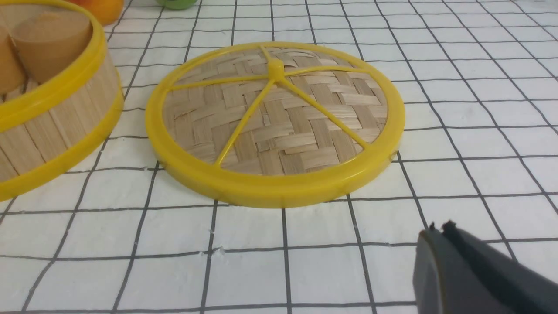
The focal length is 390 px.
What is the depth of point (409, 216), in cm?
27.3
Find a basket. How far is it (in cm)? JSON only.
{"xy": [56, 117], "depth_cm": 28.5}
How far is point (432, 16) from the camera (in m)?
0.506
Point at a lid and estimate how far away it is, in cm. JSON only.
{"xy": [275, 122], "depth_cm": 30.0}
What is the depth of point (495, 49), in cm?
44.3
